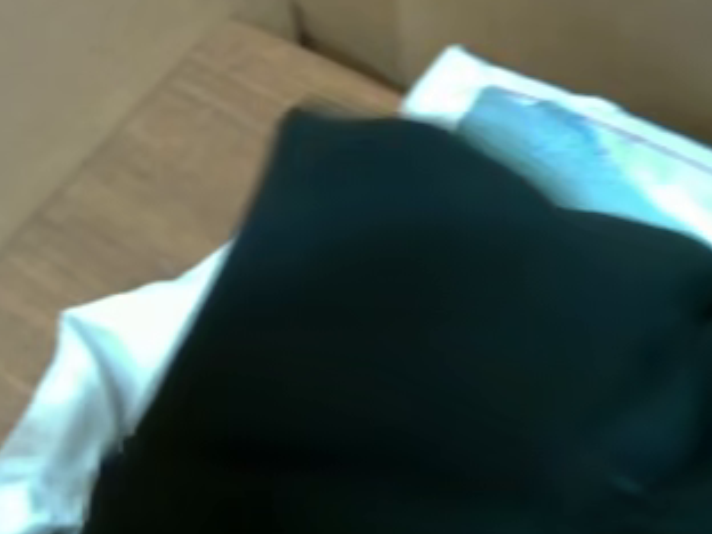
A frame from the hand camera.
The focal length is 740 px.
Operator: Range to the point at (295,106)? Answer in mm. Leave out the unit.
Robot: 355
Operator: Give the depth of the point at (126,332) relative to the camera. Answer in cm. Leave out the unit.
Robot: 28.9
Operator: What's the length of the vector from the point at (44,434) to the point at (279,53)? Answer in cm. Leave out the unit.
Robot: 21.2
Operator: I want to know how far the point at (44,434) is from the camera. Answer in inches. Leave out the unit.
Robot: 10.0
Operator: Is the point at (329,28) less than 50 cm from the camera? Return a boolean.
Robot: True
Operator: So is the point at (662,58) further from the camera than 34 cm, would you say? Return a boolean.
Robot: False
